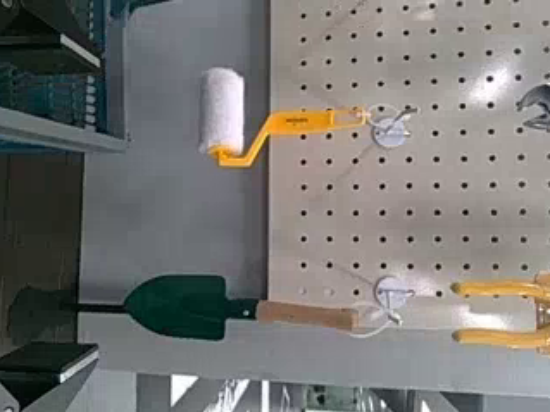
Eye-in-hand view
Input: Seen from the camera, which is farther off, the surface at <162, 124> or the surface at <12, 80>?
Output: the surface at <162, 124>
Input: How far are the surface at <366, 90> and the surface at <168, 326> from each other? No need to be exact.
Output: 323 millimetres
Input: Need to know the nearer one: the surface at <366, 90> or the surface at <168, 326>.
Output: the surface at <168, 326>
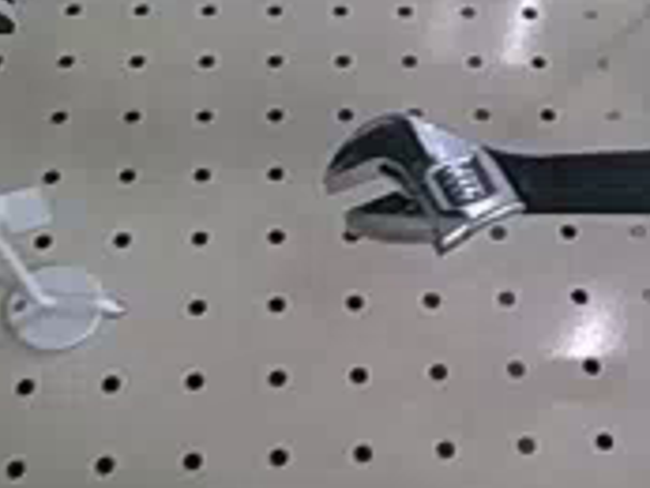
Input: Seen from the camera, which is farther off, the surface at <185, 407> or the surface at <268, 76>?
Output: the surface at <268, 76>
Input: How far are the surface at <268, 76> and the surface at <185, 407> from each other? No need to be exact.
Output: 149 millimetres
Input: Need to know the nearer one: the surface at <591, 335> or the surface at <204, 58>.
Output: the surface at <591, 335>
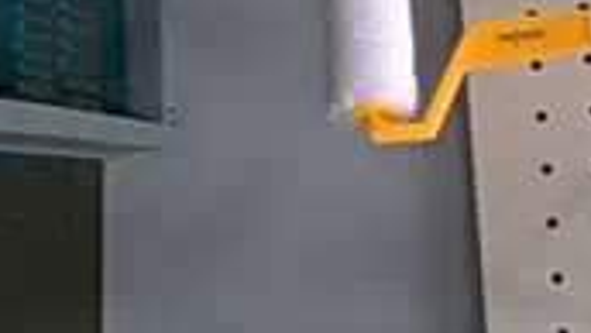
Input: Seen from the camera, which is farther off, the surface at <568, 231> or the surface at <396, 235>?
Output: the surface at <396, 235>
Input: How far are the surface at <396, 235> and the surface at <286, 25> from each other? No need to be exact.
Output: 155 millimetres
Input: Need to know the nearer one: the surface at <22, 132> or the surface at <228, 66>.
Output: the surface at <22, 132>
